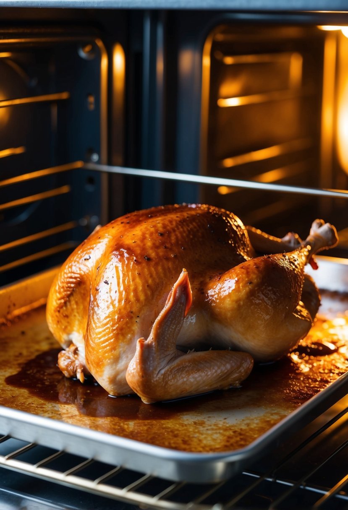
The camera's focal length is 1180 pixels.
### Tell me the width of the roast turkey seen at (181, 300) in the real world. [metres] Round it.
0.2 m

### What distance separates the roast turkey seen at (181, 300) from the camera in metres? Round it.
1.3 m

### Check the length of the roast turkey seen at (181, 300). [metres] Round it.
0.3 m

